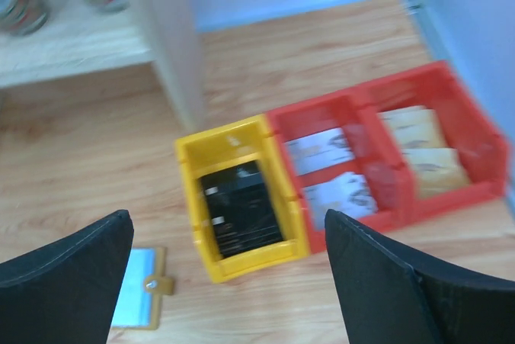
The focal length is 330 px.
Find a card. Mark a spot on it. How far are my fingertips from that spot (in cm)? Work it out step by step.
Where the fingertips would meet: at (215, 221), depth ≈ 14.9 cm
Card: at (320, 150), depth ≈ 46.5 cm
Ahead = object depth − fingertip depth = 46.5 − 14.9 = 31.6 cm
Right of the fingertips ≈ 13.7 cm
Down from the fingertips ≈ -6.1 cm
Distance = √(ahead² + right² + down²) = √(31.6² + 13.7² + (-6.1)²) = 35.0 cm
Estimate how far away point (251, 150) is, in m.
0.46
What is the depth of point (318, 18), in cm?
58.2
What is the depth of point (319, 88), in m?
0.52
